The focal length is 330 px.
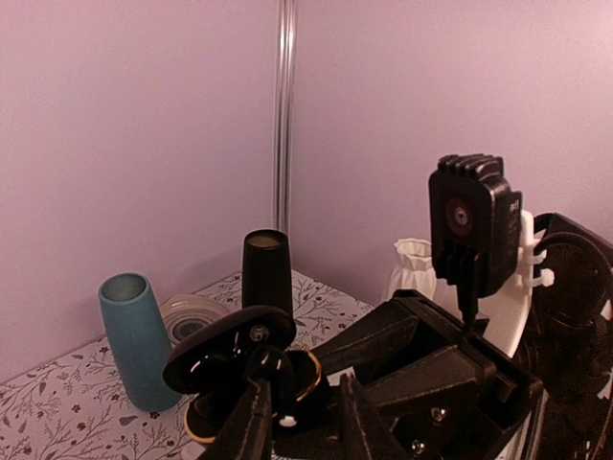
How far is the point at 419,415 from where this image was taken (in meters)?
0.112

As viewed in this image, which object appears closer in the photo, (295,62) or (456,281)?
(456,281)

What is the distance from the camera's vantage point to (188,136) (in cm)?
60.7

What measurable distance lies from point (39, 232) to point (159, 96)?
1.056 feet

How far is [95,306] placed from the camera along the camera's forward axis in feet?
1.742

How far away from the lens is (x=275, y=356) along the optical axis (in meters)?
0.100

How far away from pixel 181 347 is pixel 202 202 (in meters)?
0.609

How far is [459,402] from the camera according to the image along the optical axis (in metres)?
0.106

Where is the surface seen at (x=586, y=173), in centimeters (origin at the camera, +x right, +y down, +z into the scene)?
(48.2, -8.8, 40.8)

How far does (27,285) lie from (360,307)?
2.210 ft

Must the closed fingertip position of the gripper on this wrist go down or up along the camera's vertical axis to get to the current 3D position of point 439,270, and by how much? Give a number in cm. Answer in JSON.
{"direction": "up", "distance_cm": 3.2}

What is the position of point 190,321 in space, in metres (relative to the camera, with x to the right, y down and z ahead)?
(-0.232, 0.195, 0.621)

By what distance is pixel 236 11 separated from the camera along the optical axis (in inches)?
23.15

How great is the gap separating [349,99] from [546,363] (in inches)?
24.92

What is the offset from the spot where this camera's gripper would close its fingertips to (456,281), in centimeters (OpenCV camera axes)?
(6.3, -2.9, 3.1)

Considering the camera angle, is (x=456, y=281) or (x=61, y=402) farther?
(x=61, y=402)

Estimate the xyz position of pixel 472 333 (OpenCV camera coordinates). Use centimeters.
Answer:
(7.7, 4.9, 13.0)

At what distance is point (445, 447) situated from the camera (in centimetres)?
11.4

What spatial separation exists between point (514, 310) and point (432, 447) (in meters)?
0.071

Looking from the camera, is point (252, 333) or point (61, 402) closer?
point (252, 333)

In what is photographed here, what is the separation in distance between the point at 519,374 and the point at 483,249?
0.057 meters

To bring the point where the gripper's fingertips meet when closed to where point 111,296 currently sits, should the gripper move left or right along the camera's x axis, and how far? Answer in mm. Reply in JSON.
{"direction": "left", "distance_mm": 254}

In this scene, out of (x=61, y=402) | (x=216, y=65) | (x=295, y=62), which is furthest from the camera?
(x=295, y=62)

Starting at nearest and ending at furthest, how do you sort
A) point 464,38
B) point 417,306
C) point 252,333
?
point 252,333
point 417,306
point 464,38

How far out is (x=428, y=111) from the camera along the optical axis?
0.570m

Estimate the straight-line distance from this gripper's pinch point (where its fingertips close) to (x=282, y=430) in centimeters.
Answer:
1.9

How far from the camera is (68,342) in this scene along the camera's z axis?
0.494 m
